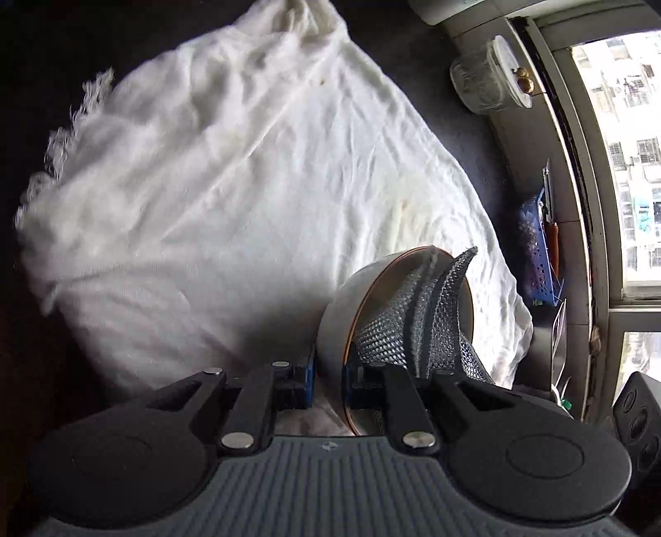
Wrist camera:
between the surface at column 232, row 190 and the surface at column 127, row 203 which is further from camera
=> The surface at column 232, row 190
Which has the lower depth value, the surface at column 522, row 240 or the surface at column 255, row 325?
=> The surface at column 255, row 325
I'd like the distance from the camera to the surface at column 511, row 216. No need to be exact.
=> Approx. 36 cm
